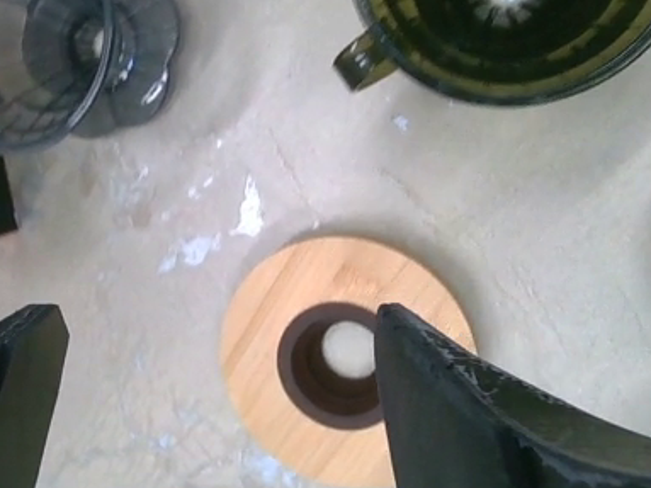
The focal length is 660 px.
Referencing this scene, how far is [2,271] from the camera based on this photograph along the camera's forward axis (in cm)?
37.7

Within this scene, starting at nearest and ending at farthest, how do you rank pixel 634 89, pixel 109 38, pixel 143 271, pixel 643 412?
pixel 109 38 < pixel 634 89 < pixel 643 412 < pixel 143 271

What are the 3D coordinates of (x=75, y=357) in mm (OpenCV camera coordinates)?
(-146, 66, 375)

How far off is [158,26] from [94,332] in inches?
6.87

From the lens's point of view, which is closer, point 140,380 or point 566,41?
point 566,41

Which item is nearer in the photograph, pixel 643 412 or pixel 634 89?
pixel 634 89

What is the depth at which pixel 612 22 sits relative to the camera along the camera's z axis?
0.229 m

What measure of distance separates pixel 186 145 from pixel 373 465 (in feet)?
0.595

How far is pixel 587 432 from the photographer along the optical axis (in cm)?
8.2

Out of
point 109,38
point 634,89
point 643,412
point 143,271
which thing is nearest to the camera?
point 109,38

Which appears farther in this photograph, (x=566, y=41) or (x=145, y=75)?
(x=145, y=75)

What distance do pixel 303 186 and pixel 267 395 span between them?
0.103m

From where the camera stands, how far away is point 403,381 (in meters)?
0.124

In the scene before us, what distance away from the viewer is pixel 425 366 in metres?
0.109

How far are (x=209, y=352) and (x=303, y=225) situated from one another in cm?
8.8

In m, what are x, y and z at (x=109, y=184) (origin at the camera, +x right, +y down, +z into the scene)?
(-0.118, -0.032, 0.350)

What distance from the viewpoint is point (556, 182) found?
299 millimetres

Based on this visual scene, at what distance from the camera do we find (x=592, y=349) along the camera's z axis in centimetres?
30.9

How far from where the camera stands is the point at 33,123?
281mm

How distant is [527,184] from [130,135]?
0.199 meters

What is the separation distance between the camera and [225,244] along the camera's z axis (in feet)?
1.117

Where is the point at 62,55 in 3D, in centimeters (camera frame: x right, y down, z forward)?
(-13.6, -9.8, 32.5)

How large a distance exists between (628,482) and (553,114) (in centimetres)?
26.1
